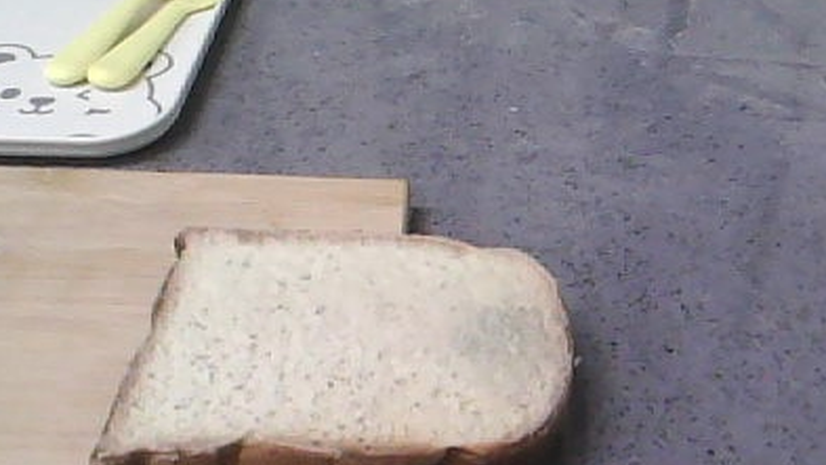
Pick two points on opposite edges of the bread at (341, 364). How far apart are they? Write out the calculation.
Physical size ≈ 13.6 cm
Endpoints: (131, 364), (570, 364)
Size in the image = 570 − 131 = 439 px
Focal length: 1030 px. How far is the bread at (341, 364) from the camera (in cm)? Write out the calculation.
Depth = focal length × physical size / size in the image = 1030 × 13.6 / 439 = 31.9 cm
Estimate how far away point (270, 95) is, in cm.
51.8
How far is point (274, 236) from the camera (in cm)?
37.1
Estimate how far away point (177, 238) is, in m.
0.368
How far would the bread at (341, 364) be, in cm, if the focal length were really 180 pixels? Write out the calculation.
Depth = focal length × physical size / size in the image = 180 × 13.6 / 439 = 5.6 cm
